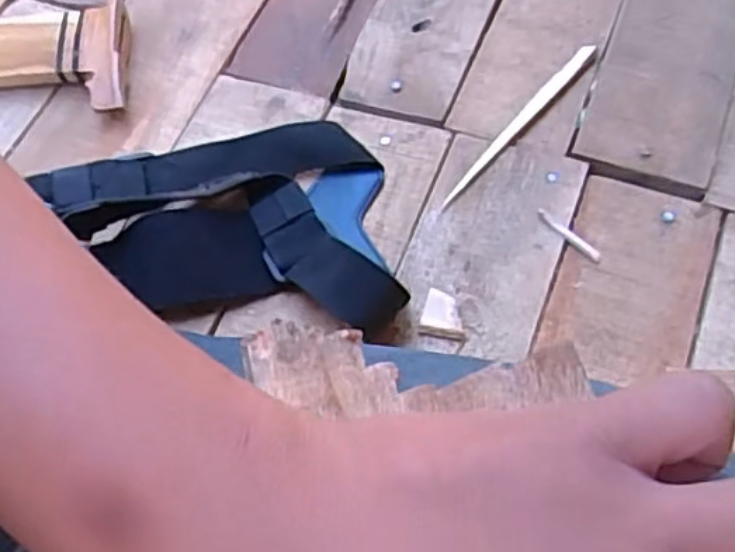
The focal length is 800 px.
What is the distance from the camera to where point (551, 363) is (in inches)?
7.57

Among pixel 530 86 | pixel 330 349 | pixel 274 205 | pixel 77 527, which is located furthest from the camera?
pixel 530 86

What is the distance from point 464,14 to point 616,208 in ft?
0.634

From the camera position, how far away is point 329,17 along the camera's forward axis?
60.7cm

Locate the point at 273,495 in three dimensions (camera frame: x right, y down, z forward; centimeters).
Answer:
(-1.8, 4.2, 15.3)

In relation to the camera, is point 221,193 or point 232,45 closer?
point 221,193

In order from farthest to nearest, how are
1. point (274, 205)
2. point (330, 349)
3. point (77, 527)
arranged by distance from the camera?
point (274, 205) > point (330, 349) > point (77, 527)

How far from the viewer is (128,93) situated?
0.591m

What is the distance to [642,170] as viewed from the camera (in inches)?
20.86

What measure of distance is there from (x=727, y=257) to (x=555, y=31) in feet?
0.695

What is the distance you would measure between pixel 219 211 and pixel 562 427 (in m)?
0.382

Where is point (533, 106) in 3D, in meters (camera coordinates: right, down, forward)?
(0.115, -0.118, 0.560)

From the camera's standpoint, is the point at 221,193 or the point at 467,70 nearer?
the point at 221,193

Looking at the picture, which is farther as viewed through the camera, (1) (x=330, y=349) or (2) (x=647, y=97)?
(2) (x=647, y=97)

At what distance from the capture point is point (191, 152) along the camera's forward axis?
1.785ft

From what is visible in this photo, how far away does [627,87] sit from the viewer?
0.558 meters

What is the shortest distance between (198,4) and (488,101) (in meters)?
0.243

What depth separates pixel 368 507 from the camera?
0.156 meters

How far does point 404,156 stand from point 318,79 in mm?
99

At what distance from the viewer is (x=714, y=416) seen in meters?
0.168

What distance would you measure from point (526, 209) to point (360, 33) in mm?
195

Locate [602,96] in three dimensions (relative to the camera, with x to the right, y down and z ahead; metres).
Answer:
(0.161, -0.123, 0.554)

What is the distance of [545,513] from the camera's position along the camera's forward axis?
15.7 cm
